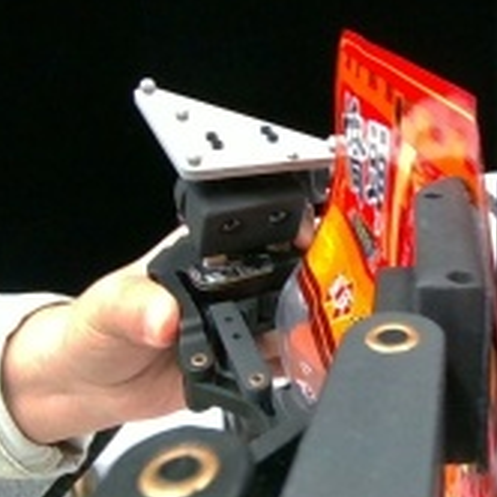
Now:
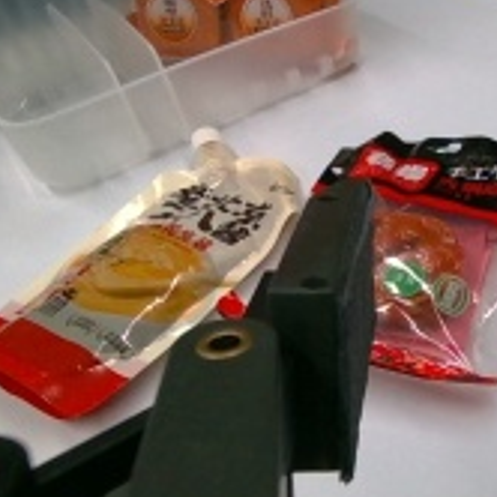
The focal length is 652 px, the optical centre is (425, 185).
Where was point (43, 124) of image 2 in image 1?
hidden
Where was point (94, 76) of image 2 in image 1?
hidden
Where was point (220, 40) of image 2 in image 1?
hidden
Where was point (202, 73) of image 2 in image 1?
hidden
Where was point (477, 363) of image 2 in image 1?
out of view
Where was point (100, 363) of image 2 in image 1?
out of view
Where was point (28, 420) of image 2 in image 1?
out of view
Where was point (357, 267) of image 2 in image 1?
on the gripper
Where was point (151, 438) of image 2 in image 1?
on the gripper
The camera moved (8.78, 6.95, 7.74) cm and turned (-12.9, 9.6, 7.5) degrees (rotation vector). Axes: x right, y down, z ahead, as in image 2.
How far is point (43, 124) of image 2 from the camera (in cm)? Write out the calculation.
Match in image 1: hidden, so can't triangulate
Depth ≈ 32.8 cm
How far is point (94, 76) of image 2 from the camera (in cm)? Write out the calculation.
Match in image 1: hidden, so can't triangulate
Depth ≈ 45.4 cm
